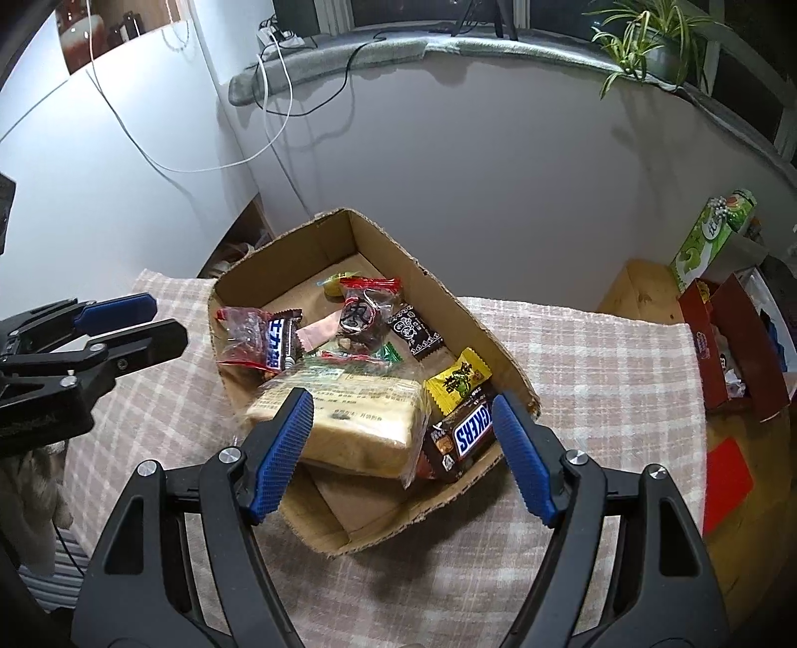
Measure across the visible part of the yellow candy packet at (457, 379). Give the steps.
True size ≈ 2.4 cm
Opposite edges: (448, 368), (469, 394)
Apparent size = √((469 - 448)² + (394 - 368)²) = 33 px
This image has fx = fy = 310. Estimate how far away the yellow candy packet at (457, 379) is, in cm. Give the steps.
Distance from the camera = focal length · true size / apparent size = 310 · 2.4 / 33 = 22.5 cm
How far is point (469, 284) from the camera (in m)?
0.835
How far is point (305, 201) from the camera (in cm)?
71.2
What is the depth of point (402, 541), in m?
0.181
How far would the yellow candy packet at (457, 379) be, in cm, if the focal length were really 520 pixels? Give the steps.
Distance from the camera = focal length · true size / apparent size = 520 · 2.4 / 33 = 37.8 cm
